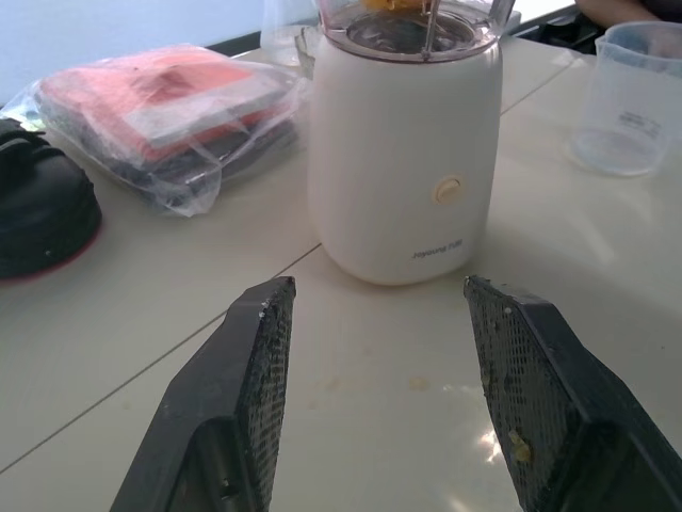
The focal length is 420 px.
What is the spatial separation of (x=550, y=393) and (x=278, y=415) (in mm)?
47

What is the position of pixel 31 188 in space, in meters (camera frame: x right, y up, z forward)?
(-0.234, 0.052, 0.316)

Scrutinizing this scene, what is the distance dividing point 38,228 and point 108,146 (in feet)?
0.335

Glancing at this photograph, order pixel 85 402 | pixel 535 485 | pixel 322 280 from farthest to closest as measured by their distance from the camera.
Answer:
1. pixel 322 280
2. pixel 85 402
3. pixel 535 485

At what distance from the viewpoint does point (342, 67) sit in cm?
23.1

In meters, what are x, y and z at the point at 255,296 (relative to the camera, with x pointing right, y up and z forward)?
(-0.017, -0.008, 0.085)

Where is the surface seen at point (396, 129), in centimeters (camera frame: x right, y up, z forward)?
(3.1, 6.9, 22.9)

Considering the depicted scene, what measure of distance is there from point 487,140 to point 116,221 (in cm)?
33.2

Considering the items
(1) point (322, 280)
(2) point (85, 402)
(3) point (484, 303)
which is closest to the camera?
(3) point (484, 303)

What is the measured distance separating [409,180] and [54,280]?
0.990 feet

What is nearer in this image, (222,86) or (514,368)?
(514,368)

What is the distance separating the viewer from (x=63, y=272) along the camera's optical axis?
35.1 cm

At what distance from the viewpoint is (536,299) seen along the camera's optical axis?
0.081m

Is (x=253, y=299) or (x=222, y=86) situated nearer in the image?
(x=253, y=299)

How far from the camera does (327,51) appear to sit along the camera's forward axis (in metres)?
0.243

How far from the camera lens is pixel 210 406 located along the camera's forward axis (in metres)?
0.060

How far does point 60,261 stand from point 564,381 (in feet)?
1.279

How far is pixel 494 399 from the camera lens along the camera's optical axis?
87 mm

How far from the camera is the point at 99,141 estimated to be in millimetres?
391

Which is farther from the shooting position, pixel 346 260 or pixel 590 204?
pixel 590 204

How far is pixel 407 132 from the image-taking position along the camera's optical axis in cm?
23.0

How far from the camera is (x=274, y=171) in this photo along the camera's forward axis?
43.8 cm

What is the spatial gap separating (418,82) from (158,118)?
10.04 inches
